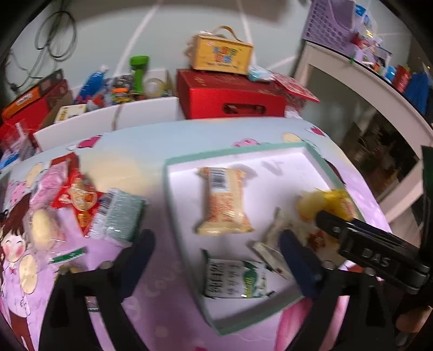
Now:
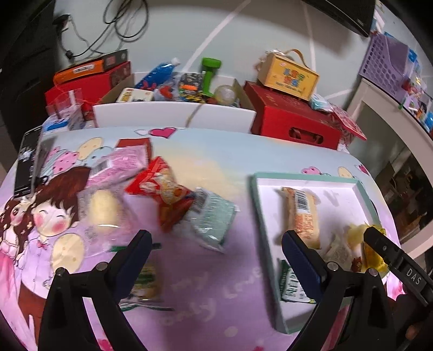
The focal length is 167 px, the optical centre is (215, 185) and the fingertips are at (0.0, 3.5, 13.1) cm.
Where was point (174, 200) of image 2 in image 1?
[88, 206]
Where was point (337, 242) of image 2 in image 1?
[281, 218]
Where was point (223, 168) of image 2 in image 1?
[141, 162]
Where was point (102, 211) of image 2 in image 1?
[38, 230]
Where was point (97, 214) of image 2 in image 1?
[35, 233]
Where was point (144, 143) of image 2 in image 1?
[66, 158]
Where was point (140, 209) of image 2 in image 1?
[69, 220]
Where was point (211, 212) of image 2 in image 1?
[117, 210]
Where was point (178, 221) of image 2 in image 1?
[90, 225]
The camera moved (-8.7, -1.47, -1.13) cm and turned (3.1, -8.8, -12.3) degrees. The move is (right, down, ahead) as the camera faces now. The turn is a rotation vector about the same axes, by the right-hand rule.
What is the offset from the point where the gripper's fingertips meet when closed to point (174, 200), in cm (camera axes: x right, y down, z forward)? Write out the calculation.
Match in image 1: (88, 206)
Lens distortion: too large to triangulate
Depth by eye ≈ 19.4 cm
Right of the camera = (x - centre x) * depth / focal length = (174 - 215) * 19.4 / 167 = -4.8 cm
Down from the camera = (y - centre y) * depth / focal length = (200 - 185) * 19.4 / 167 = 1.7 cm
From the fingertips = (right, down, depth) - fingertips = (-4.8, 1.7, 19.4) - (0.0, 3.5, 13.1) = (-4.8, -1.8, 6.3) cm
If I closed now, would that point be between the fingertips? no
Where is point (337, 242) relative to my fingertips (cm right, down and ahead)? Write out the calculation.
Match in image 1: (281, 218)
Lens distortion: too large to triangulate
Depth by eye ≈ 20.8 cm
Right of the camera ≈ 19.9 cm
Down from the camera ≈ 9.3 cm
From the fingertips = (right, down, depth) - fingertips = (19.9, 9.3, 20.8) - (0.0, 3.5, 13.1) = (19.9, 5.8, 7.7) cm
If I closed now, would that point be between the fingertips? no
